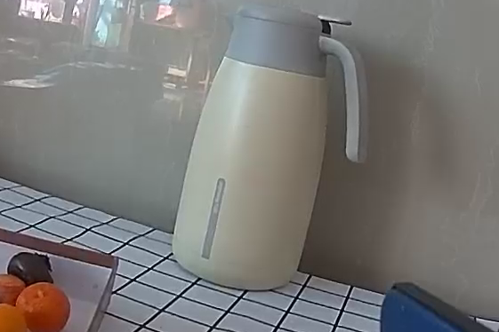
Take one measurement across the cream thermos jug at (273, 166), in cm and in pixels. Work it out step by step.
Real span ≈ 27.2 cm
Endpoints: (243, 287), (312, 15)
Span in the image = sqrt((312 - 243)^2 + (287 - 15)^2) = 281 px
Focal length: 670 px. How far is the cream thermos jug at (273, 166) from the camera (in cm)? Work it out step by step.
Distance from the camera = focal length * real span / span in the image = 670 * 27.2 / 281 = 64.9 cm
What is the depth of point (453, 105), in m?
0.68
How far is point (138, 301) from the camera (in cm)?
57.0
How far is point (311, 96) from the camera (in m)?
0.62
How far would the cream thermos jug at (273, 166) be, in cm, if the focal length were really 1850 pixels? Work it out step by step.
Distance from the camera = focal length * real span / span in the image = 1850 * 27.2 / 281 = 179.1 cm
